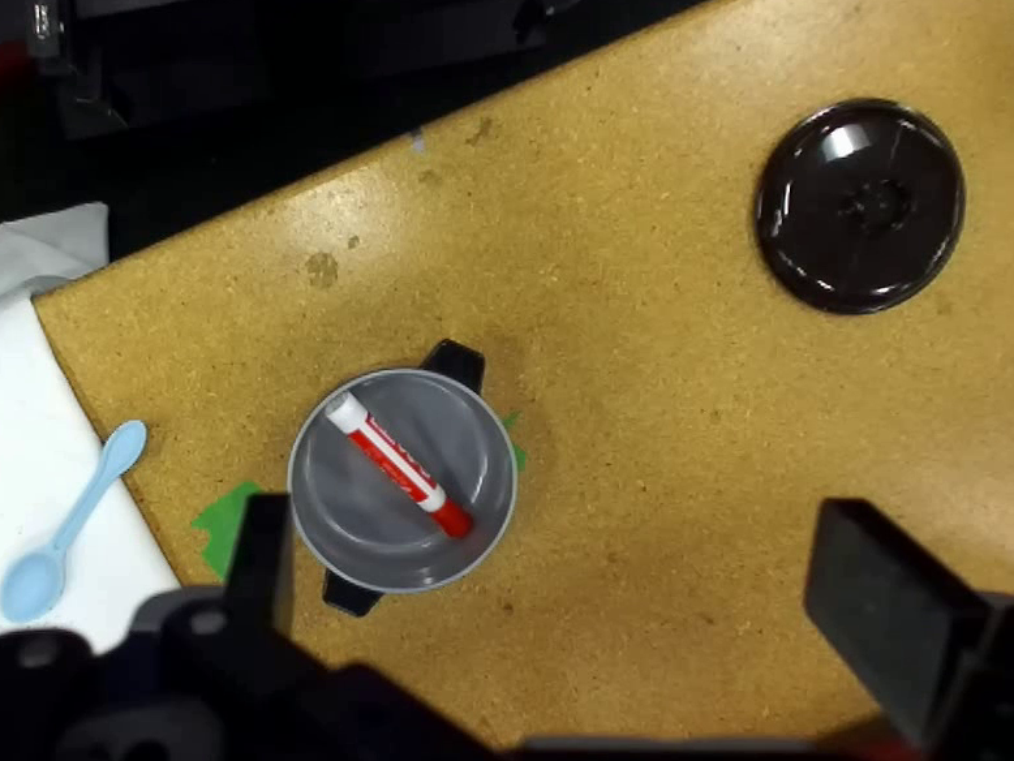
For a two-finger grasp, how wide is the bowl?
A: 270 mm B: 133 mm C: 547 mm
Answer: B
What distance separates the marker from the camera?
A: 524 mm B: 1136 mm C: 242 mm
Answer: A
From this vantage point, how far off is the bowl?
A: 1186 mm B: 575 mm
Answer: B
